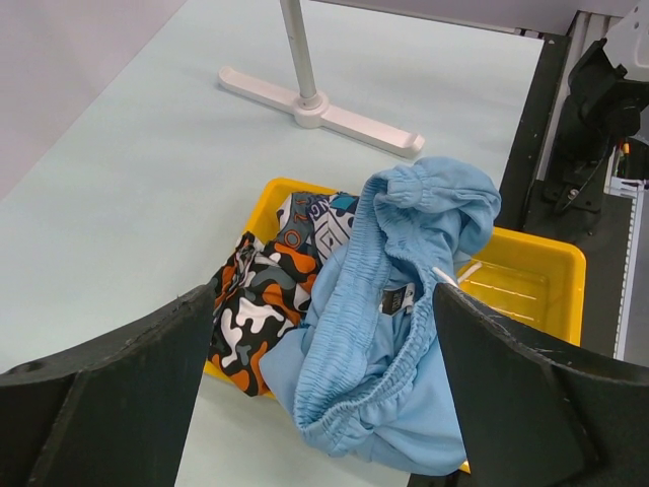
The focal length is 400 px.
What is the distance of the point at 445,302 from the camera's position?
0.437ft

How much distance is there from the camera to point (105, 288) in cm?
52.6

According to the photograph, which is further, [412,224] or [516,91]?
[516,91]

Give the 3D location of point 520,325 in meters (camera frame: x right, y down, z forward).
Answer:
(0.050, 0.020, 0.102)

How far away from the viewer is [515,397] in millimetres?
84

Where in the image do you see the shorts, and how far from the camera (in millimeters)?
(395, 304), 367 millimeters

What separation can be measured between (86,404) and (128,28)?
854mm

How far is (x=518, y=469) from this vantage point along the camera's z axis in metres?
0.08

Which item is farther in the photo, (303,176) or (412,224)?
(303,176)

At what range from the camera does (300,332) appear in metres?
0.36

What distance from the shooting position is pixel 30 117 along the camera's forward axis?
0.62 metres

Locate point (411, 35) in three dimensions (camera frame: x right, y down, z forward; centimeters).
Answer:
(14.8, -37.7, 70.1)

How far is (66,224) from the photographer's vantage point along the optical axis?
1.912ft

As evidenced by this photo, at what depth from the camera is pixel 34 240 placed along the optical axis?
575 mm

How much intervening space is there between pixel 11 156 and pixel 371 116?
57.0cm

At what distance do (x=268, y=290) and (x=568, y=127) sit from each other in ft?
1.44

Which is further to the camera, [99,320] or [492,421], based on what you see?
[99,320]

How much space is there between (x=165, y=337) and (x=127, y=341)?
0.54 inches
